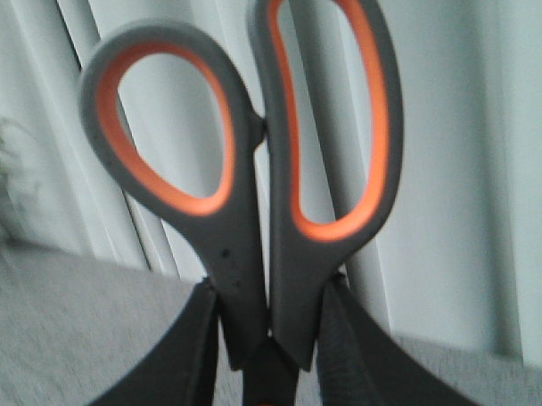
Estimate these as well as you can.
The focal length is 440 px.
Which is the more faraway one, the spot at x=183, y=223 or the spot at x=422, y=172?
The spot at x=422, y=172.
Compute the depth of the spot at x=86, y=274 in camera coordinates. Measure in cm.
70.1 cm.
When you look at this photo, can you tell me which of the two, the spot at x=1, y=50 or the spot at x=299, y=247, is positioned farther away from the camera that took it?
The spot at x=1, y=50.
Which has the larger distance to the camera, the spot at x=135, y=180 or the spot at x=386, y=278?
The spot at x=386, y=278.
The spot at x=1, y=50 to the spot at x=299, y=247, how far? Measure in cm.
70.9 cm.
